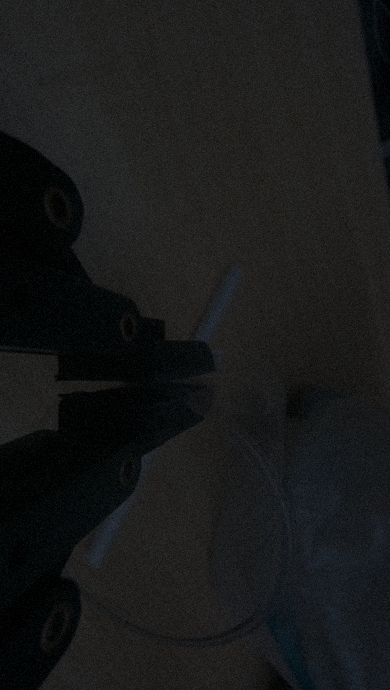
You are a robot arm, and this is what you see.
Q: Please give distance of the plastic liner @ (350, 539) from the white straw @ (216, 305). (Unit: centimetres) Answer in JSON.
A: {"estimate_cm": 16.9}
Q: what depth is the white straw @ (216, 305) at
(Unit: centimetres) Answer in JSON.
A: {"estimate_cm": 26.3}
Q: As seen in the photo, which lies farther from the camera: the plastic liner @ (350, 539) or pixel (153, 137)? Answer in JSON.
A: {"estimate": "pixel (153, 137)"}
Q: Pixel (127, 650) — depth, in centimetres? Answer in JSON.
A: {"estimate_cm": 25.5}
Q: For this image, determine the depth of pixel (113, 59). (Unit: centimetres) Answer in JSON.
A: {"estimate_cm": 20.6}
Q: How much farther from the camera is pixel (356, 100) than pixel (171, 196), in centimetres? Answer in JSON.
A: {"estimate_cm": 11.6}
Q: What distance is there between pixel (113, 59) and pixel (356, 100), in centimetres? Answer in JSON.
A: {"estimate_cm": 27.2}
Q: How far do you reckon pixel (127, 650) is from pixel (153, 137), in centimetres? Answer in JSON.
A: {"estimate_cm": 35.7}
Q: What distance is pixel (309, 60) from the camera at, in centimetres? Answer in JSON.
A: {"estimate_cm": 30.6}
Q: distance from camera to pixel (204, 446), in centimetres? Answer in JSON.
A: {"estimate_cm": 27.9}
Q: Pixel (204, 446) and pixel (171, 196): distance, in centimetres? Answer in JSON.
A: {"estimate_cm": 18.7}
